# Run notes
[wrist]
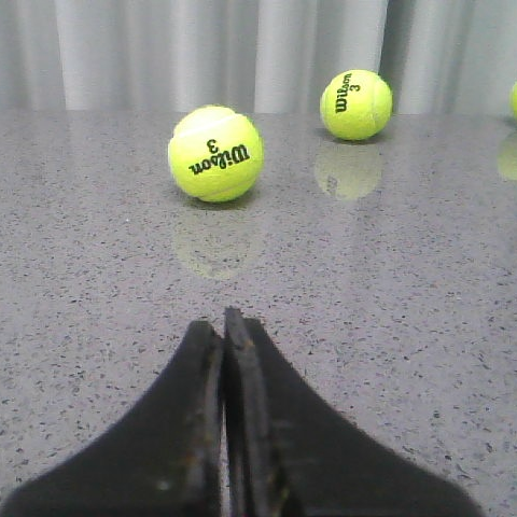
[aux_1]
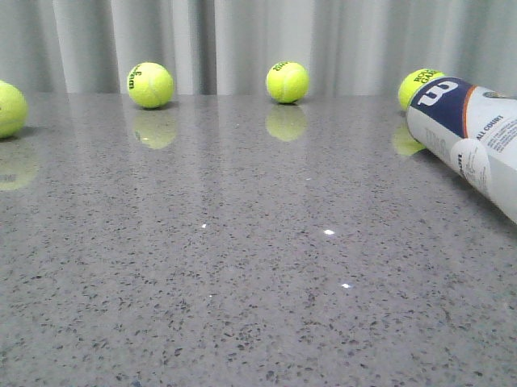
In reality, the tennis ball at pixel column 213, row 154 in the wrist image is 0.07 m wide.
